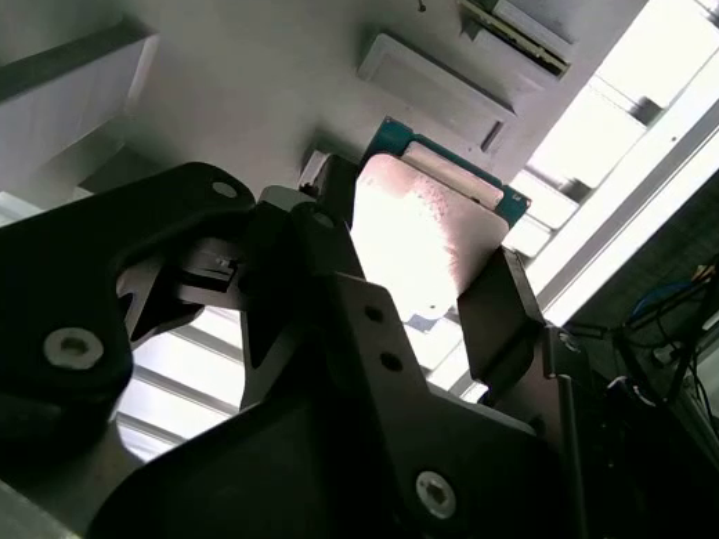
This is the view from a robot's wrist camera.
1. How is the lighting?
It's uneven, with blown-out bright areas on the right and at lower left, and deep shadows on the gripper.
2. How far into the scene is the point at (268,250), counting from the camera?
117 millimetres
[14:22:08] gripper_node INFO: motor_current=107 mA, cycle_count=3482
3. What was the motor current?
107 mA
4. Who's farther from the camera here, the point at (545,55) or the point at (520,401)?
the point at (545,55)
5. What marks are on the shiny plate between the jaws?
Dark speckles and smudges
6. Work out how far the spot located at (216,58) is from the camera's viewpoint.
198 millimetres
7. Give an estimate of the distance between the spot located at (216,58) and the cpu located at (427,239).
109 millimetres
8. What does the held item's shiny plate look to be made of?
It looks like metal, reflecting the light brightly.
